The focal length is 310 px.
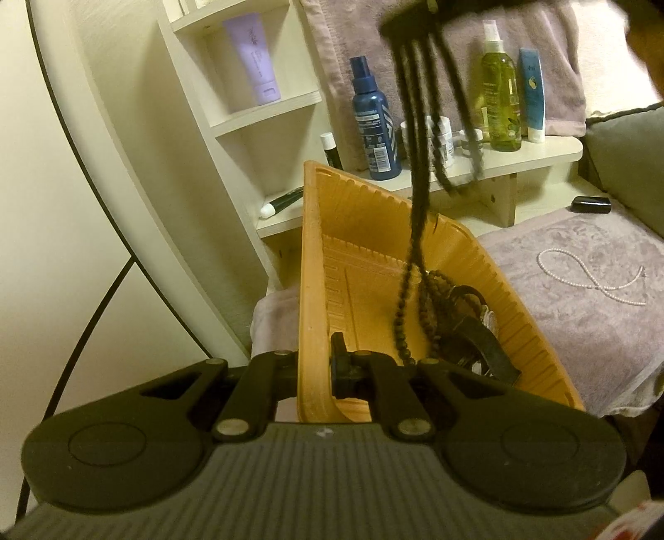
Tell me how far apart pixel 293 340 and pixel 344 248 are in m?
0.11

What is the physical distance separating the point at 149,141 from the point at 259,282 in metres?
0.30

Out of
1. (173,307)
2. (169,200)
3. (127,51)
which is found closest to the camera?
(127,51)

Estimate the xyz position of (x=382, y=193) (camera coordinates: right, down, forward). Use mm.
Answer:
(59, -69, 310)

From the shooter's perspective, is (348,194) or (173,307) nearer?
(348,194)

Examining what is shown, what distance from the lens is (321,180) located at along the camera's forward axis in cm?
28.7

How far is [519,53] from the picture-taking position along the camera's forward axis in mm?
297

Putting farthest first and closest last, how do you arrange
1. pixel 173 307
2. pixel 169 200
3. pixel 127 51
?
pixel 173 307 > pixel 169 200 > pixel 127 51

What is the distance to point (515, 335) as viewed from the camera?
0.23 m

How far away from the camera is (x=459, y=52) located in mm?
306

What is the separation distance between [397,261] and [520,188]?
0.29 metres

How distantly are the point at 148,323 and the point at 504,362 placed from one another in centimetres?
45.1

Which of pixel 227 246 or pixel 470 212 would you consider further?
pixel 227 246

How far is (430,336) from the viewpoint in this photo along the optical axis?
0.839 ft

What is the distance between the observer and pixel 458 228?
13.27 inches

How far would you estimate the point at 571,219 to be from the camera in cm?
34.2

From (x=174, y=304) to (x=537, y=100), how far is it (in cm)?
64.6

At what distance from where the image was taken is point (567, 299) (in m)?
0.26

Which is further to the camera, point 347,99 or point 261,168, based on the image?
point 261,168

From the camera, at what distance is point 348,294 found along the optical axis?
257 millimetres

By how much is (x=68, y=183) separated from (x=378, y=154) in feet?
1.30

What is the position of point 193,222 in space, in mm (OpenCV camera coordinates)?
(-208, -61, 457)

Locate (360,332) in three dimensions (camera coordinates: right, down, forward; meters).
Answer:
(0.026, 0.053, 0.224)
